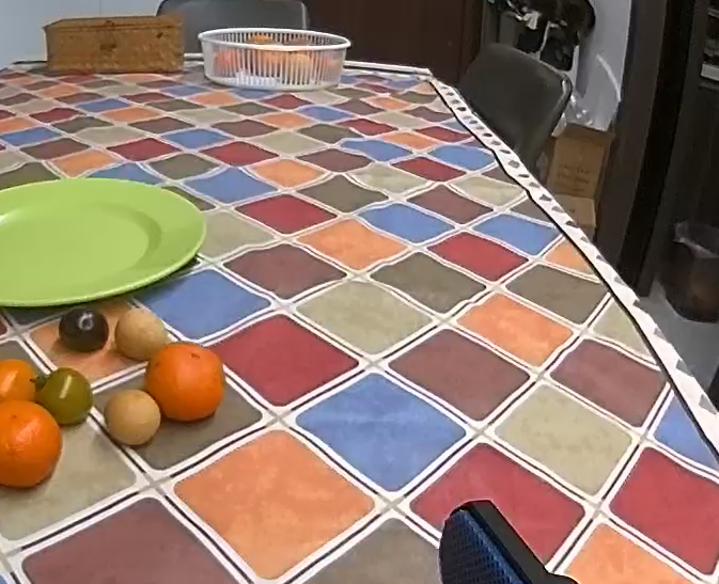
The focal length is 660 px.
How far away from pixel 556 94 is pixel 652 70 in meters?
1.360

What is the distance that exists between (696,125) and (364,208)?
1854 millimetres

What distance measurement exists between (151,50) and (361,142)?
54.3 cm

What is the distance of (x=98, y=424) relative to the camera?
0.299 meters

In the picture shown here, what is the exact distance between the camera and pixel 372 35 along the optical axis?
8.349 ft

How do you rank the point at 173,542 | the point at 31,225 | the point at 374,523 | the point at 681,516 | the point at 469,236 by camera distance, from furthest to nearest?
the point at 469,236, the point at 31,225, the point at 681,516, the point at 374,523, the point at 173,542

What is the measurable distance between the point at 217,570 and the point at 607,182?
2.134 meters

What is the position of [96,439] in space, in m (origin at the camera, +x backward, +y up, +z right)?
(-0.291, -0.071, -0.123)

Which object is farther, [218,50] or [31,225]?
[218,50]

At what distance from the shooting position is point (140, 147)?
69.9 centimetres

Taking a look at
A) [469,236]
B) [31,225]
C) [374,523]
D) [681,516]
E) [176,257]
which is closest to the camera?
[374,523]

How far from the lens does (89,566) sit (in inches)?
8.94

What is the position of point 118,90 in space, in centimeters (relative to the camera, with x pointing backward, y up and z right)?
(-96.3, 32.7, -37.0)

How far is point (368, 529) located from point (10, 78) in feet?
3.739

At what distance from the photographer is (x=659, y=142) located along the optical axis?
1985 millimetres

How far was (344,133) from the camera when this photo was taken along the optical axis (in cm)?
81.0

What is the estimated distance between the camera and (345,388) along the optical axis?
358mm

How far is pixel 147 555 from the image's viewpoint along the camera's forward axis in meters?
0.238

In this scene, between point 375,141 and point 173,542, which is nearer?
point 173,542

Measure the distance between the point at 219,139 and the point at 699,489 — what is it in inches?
24.52

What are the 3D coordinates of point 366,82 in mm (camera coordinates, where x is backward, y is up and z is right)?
(-1153, 374, 26)

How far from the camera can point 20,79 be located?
1.046m

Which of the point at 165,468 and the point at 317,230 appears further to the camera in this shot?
the point at 317,230
